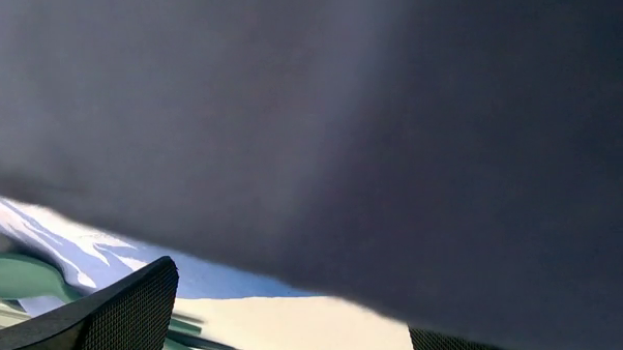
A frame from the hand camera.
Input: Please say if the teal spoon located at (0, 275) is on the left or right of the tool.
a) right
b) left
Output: b
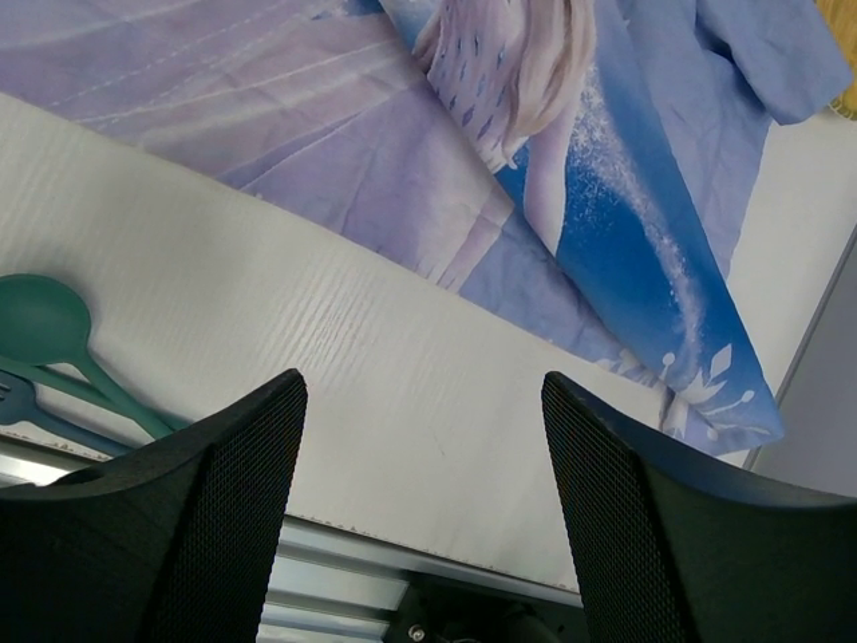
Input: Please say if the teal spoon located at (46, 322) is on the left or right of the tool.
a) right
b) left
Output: b
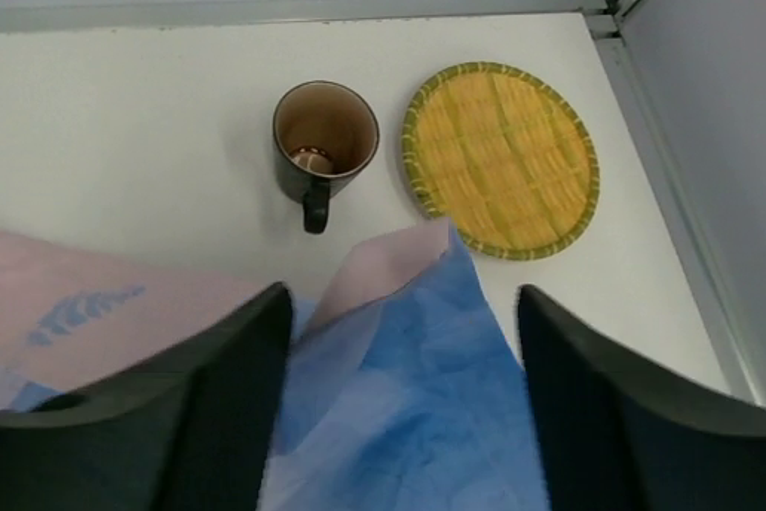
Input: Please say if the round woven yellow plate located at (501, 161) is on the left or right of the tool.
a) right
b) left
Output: a
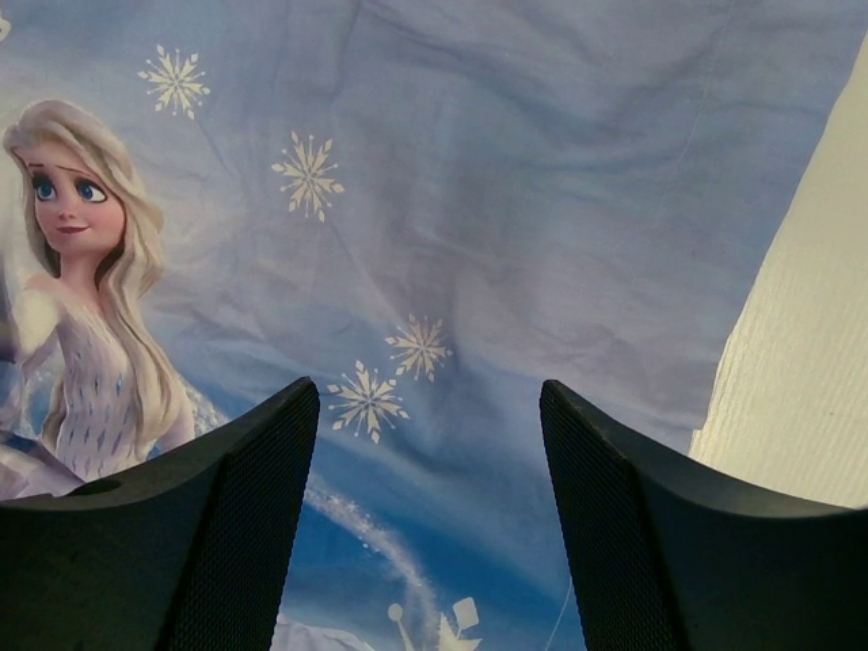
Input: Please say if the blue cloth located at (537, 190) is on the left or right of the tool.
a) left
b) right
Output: b
